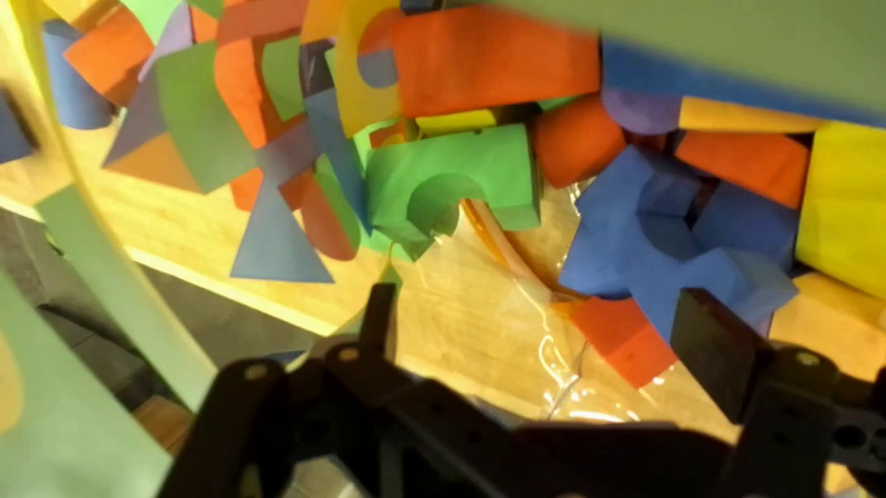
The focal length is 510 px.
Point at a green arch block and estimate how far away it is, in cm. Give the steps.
Position in the image: (501, 162)
Edge pixels: (366, 210), (538, 175)
Size in pixels = √((538 - 366)² + (210 - 175)²) = 176 px
Real size ≈ 7.9 cm
Depth = focal length × real size / size in pixels = 510 × 7.9 / 176 = 22.9 cm
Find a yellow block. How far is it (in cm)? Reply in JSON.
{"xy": [845, 200], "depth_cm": 16.2}
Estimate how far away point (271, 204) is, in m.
0.19
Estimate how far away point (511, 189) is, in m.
0.22
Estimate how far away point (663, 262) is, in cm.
18.9
